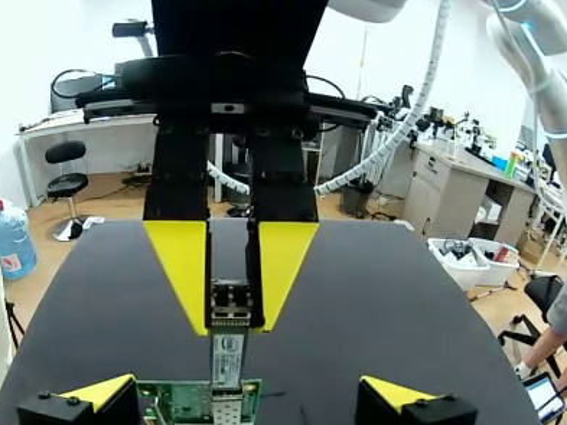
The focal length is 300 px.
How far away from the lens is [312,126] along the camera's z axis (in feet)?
0.52

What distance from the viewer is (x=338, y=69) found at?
8.731 ft

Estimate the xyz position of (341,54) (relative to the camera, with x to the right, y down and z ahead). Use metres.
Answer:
(0.582, -1.542, 2.608)

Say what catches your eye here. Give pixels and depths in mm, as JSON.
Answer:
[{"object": "optical module", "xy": [228, 311], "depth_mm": 112}]

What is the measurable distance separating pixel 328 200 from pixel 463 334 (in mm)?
2251

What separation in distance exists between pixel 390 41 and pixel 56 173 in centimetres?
350.7

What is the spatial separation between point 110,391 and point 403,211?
2.25 metres

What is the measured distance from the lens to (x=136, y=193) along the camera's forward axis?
2.42 m

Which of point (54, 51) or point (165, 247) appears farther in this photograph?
point (54, 51)

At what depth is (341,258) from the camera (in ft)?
1.66

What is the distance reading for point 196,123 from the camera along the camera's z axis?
139 millimetres

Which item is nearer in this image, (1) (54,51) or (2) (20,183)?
(2) (20,183)

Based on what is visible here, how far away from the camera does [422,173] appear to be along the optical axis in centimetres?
189.2

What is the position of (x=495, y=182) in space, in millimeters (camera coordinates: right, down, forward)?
(1690, -327, 1990)

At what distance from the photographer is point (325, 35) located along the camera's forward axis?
8.261ft

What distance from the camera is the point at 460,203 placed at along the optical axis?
1.75 metres

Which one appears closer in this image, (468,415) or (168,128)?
(468,415)

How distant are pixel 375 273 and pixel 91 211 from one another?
2.33 meters
